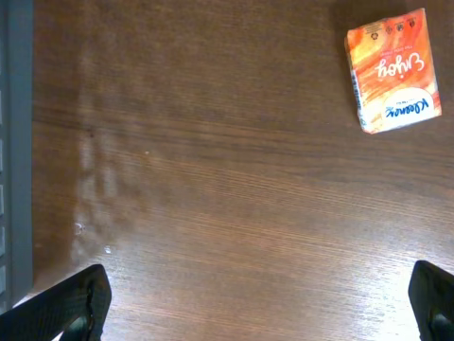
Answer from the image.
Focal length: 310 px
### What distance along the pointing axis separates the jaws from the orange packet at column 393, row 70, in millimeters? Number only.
153

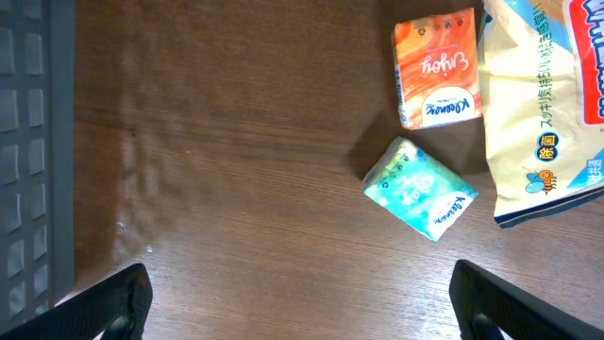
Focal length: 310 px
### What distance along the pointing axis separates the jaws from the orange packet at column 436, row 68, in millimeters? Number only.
152

